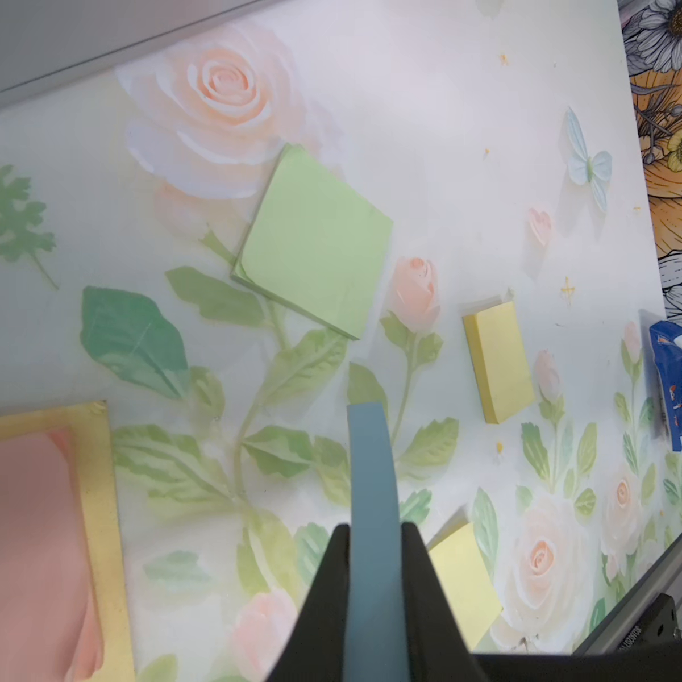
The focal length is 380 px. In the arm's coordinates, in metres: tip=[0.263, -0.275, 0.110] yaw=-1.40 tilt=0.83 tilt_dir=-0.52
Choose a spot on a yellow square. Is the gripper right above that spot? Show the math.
Yellow square: at (502, 373)
Going straight down, the gripper lands at: (251, 469)
Offset right in the picture ≈ 0.184 m
Offset up in the picture ≈ 0.046 m
Picture right, in the arm's axes = (cos(yaw), sin(yaw)) = (cos(-1.40), sin(-1.40)) = (0.170, -0.985)
Picture up, in the arm's axes = (-sin(yaw), cos(yaw)) = (0.985, 0.170)
Move = offset right × picture right + offset up × picture up = 0.184 × (0.170, -0.985) + 0.046 × (0.985, 0.170) = (0.077, -0.173) m
New position = tip + move = (0.263, -0.275) + (0.077, -0.173) = (0.340, -0.448) m
Distance to move = √(0.077² + (-0.173)²) = 0.189 m
Lined up (within 0.02 m)? 0.189 ≥ 0.02, so no
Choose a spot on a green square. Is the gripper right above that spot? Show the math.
Green square: at (313, 254)
Going straight down, the gripper lands at: (251, 469)
Offset right in the picture ≈ 0.029 m
Offset up in the picture ≈ 0.106 m
Picture right, in the arm's axes = (cos(yaw), sin(yaw)) = (cos(-1.40), sin(-1.40)) = (0.170, -0.985)
Picture up, in the arm's axes = (-sin(yaw), cos(yaw)) = (0.985, 0.170)
Move = offset right × picture right + offset up × picture up = 0.029 × (0.170, -0.985) + 0.106 × (0.985, 0.170) = (0.109, -0.011) m
New position = tip + move = (0.263, -0.275) + (0.109, -0.011) = (0.372, -0.286) m
Distance to move = √(0.109² + (-0.011)²) = 0.110 m
Lined up (within 0.02 m)? 0.110 ≥ 0.02, so no
